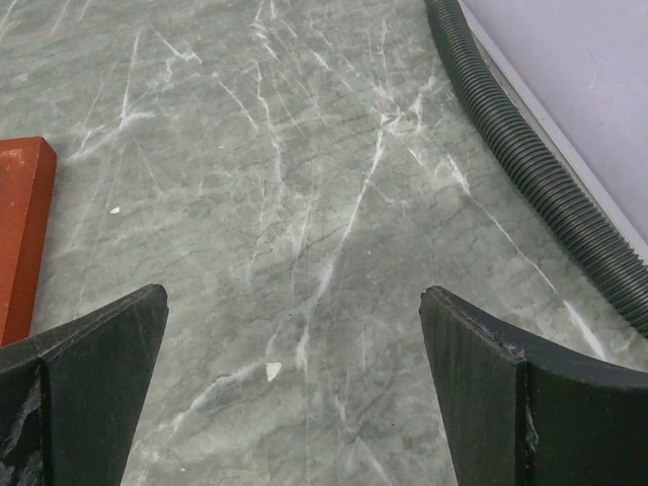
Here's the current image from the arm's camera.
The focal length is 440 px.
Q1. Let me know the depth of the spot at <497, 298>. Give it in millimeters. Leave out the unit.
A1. 234

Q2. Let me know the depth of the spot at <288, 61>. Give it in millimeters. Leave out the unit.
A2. 323

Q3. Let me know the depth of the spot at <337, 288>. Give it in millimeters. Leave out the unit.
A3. 234

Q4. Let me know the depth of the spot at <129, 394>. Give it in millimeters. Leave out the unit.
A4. 118

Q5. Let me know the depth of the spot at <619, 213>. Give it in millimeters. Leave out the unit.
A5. 280

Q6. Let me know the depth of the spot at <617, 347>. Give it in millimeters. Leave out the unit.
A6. 223

